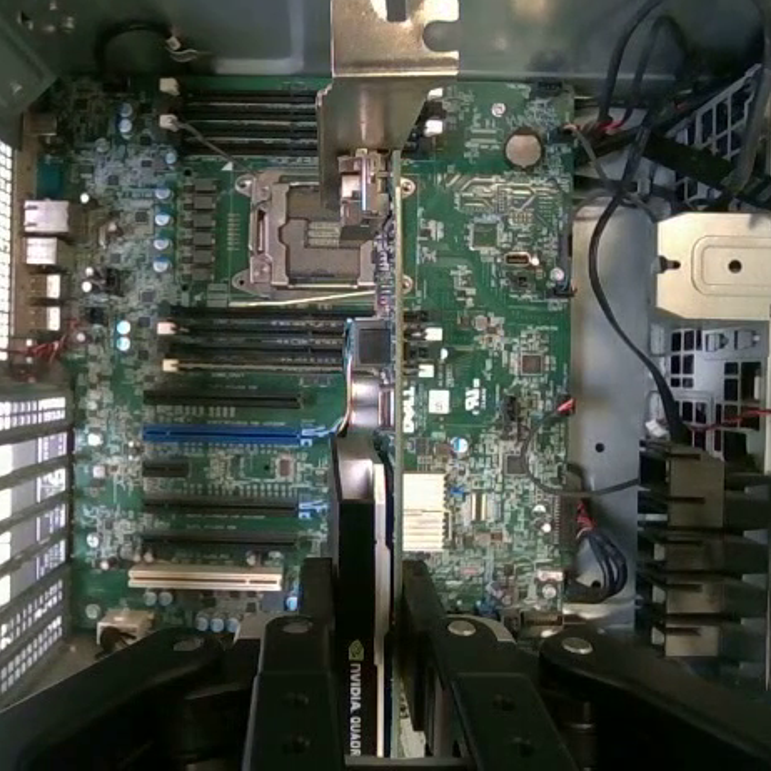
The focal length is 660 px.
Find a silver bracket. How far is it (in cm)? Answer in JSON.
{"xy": [730, 269], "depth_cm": 29.8}
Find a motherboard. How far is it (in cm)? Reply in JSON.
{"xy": [211, 294], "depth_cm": 37.7}
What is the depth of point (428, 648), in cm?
11.3
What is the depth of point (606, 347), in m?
0.388
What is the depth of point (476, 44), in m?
0.339
